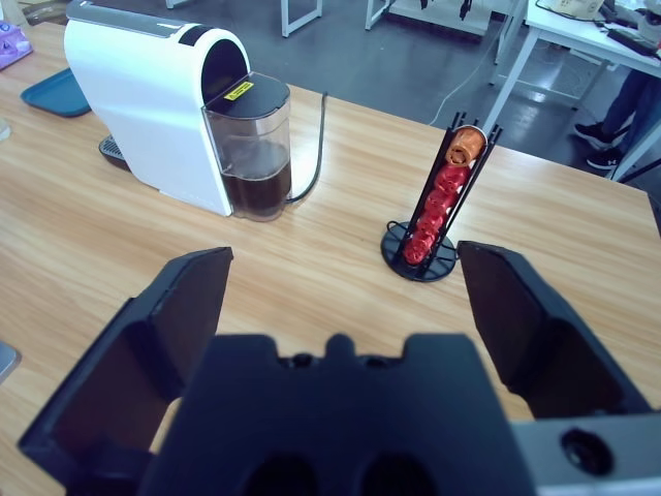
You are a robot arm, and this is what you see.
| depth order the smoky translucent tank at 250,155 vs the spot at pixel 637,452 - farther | smoky translucent tank at 250,155 |
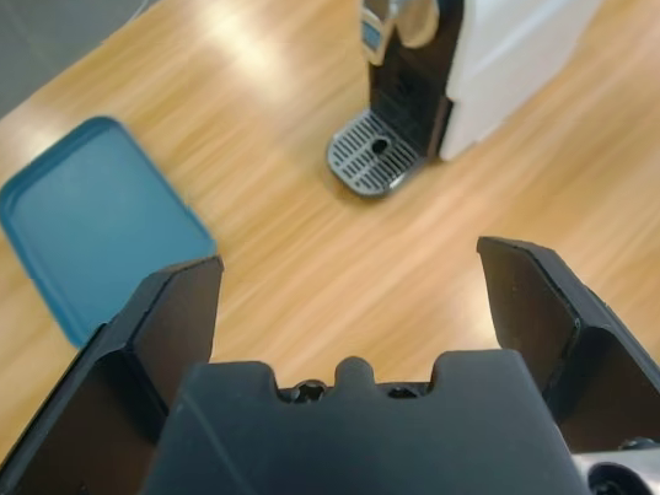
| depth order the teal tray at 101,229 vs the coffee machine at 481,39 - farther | teal tray |
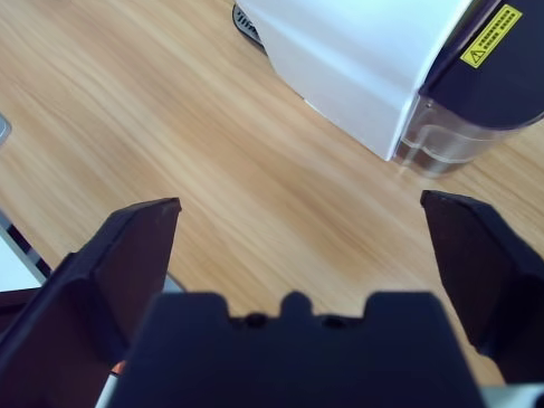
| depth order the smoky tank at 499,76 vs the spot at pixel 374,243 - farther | spot at pixel 374,243 |
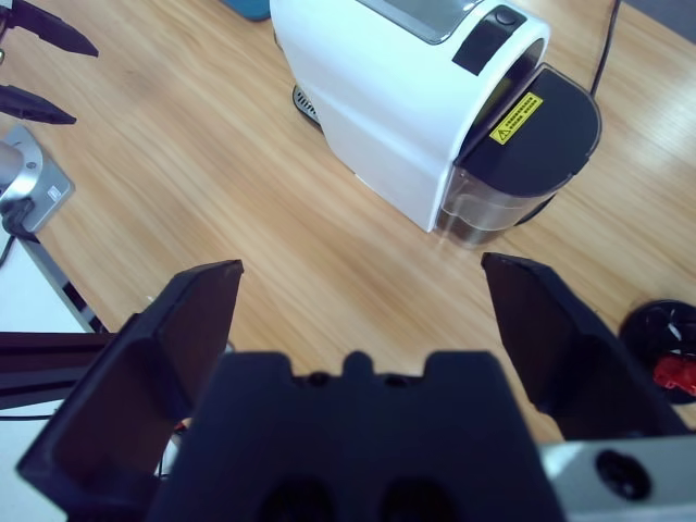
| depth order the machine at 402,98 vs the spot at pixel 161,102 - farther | spot at pixel 161,102 |
